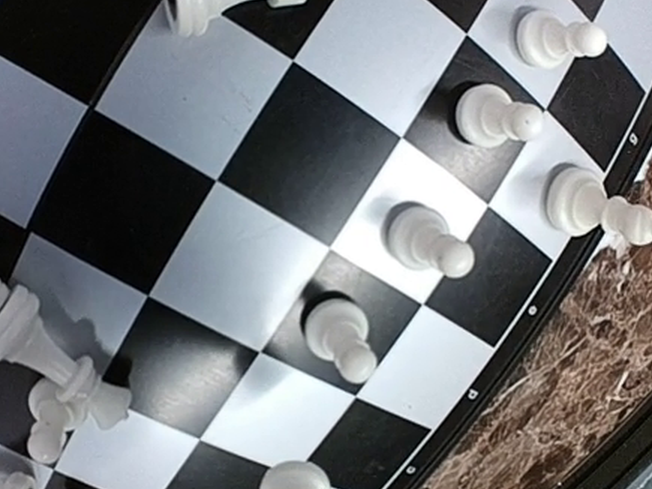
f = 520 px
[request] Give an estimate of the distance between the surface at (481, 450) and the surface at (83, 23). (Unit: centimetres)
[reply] 19.3 centimetres
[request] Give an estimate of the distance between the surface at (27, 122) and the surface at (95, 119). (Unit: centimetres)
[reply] 1.6 centimetres
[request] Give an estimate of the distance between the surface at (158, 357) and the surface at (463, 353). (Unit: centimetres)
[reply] 8.5 centimetres
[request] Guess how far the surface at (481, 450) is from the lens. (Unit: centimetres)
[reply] 18.5 centimetres
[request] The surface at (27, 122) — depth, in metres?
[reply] 0.096 metres
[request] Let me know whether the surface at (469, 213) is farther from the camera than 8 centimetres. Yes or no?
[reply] yes
